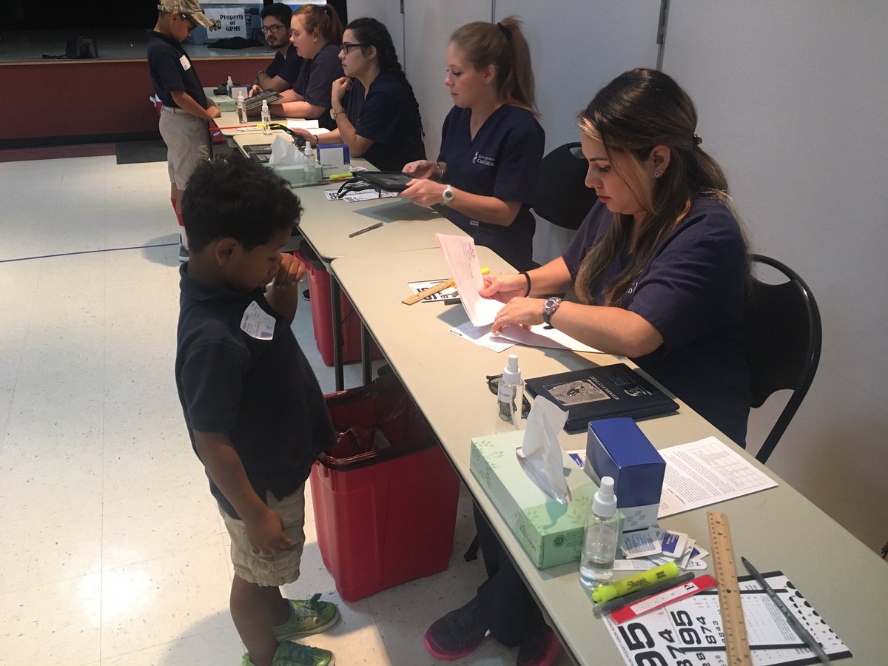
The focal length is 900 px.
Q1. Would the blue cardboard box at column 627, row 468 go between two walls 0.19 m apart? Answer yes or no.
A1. Yes

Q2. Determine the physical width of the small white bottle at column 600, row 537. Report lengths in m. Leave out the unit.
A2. 0.035

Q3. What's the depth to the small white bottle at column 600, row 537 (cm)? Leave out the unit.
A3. 102.9

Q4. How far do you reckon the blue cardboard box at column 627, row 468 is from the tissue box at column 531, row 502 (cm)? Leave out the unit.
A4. 12.0

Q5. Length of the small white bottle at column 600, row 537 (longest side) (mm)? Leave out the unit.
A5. 130

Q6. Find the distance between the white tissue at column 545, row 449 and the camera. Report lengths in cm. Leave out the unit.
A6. 106.5

